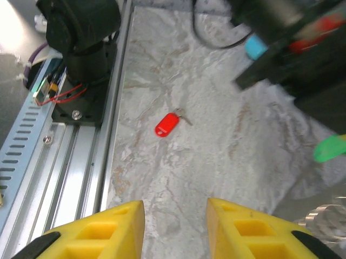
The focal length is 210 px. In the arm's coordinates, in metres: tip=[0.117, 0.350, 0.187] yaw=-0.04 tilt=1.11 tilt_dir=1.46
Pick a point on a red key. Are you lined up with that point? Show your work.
Red key: at (166, 124)
Where the gripper would land if lowered straight down: (152, 257)
Offset right in the image ≈ 0.012 m
Offset up in the image ≈ 0.173 m
Image right, in the arm's axes = (cos(yaw), sin(yaw)) = (cos(-0.04), sin(-0.04)) = (0.999, -0.040)
Image up, in the arm's axes = (-sin(yaw), cos(yaw)) = (0.040, 0.999)
Move = offset right × image right + offset up × image up = 0.012 × (0.999, -0.040) + 0.173 × (0.040, 0.999) = (0.019, 0.172) m
New position = tip + move = (0.117, 0.350) + (0.019, 0.172) = (0.136, 0.522) m
Distance to move = √(0.019² + 0.172²) = 0.173 m
Lined up (within 0.02 m)? 0.173 ≥ 0.02, so no
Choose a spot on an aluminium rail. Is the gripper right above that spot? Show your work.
Aluminium rail: at (65, 167)
Where the gripper would land if lowered straight down: (152, 257)
Offset right in the image ≈ -0.116 m
Offset up in the image ≈ 0.097 m
Image right, in the arm's axes = (cos(yaw), sin(yaw)) = (cos(-0.04), sin(-0.04)) = (0.999, -0.040)
Image up, in the arm's axes = (-sin(yaw), cos(yaw)) = (0.040, 0.999)
Move = offset right × image right + offset up × image up = -0.116 × (0.999, -0.040) + 0.097 × (0.040, 0.999) = (-0.112, 0.102) m
New position = tip + move = (0.117, 0.350) + (-0.112, 0.102) = (0.005, 0.452) m
Distance to move = √((-0.112)² + 0.102²) = 0.151 m
Lined up (within 0.02 m)? 0.151 ≥ 0.02, so no
